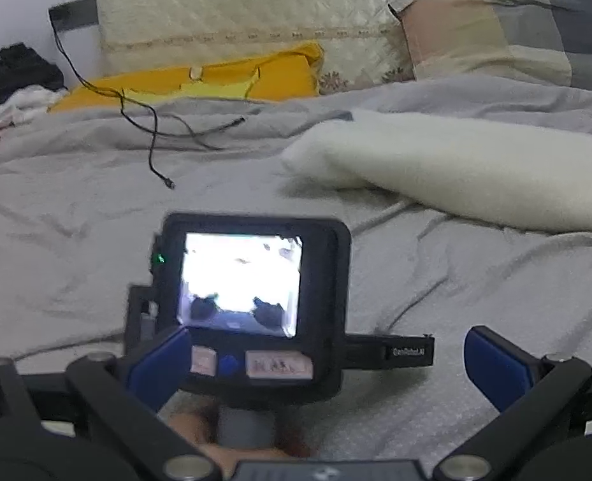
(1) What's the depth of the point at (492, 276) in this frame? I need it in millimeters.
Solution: 407 mm.
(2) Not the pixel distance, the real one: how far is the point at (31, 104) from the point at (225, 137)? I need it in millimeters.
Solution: 643 mm.
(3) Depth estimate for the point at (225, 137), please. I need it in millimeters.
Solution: 802 mm.
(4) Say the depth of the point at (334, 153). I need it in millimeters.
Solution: 558 mm.
